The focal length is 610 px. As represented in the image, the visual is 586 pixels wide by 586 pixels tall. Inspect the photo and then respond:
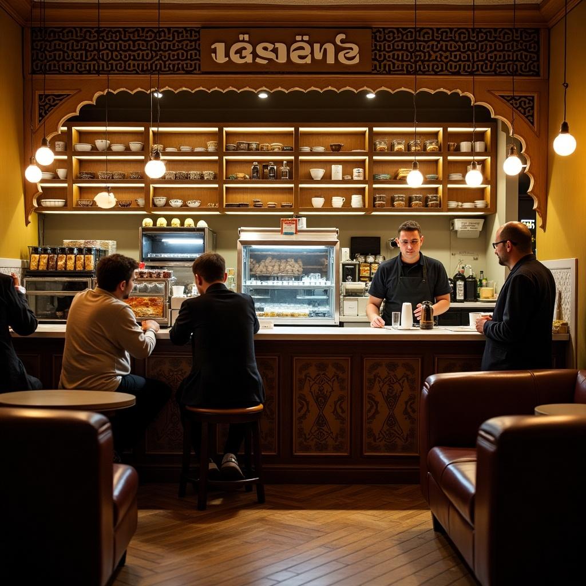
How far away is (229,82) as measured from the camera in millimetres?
5562

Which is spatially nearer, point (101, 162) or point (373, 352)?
point (373, 352)

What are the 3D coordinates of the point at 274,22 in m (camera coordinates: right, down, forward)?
(-0.17, -2.42, 5.45)

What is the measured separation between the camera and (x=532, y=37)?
5449mm

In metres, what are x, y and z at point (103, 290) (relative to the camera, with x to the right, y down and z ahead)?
(-1.12, -0.01, 3.60)

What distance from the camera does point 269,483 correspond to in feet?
13.9

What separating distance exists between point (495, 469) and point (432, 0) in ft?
14.6

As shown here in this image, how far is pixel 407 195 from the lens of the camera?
7516 millimetres

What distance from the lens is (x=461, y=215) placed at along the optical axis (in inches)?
309

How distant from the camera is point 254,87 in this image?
5582 mm

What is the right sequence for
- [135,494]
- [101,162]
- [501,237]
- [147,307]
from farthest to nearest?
[101,162] > [147,307] > [501,237] > [135,494]

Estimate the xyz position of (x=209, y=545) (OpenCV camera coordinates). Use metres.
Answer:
(-0.43, 1.31, 3.17)

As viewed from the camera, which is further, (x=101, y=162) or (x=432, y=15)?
(x=101, y=162)

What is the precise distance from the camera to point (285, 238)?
600cm

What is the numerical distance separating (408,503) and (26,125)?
4684 millimetres

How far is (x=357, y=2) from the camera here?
17.5 ft

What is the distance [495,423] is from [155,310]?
10.2 ft

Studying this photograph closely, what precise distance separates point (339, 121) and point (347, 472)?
4720 millimetres

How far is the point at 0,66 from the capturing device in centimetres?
520

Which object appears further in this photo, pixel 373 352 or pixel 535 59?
pixel 535 59

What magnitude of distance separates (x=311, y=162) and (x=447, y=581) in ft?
18.6

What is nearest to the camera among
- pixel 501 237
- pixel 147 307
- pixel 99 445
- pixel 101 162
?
pixel 99 445

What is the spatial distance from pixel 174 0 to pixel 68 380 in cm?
355
